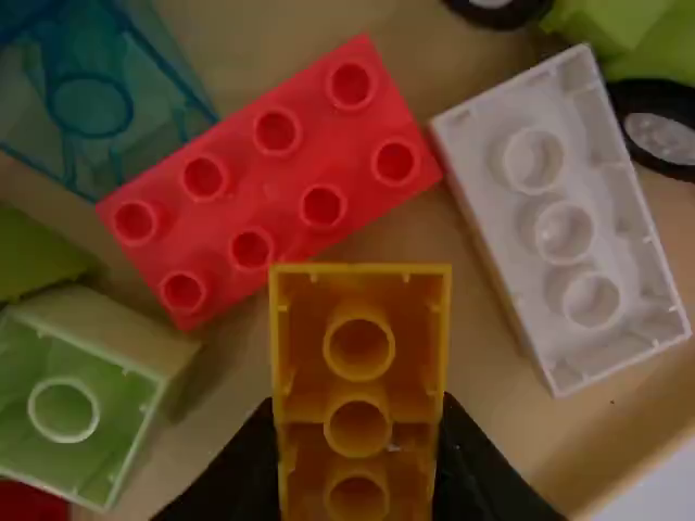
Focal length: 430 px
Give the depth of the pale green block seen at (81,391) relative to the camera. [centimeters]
7.7 centimeters
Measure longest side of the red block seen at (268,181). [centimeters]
6.2 centimeters
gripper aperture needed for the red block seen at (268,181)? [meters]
0.031 meters
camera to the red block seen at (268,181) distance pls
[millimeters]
83 millimeters
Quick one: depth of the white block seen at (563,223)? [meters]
0.084 meters
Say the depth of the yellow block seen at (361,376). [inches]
3.1 inches
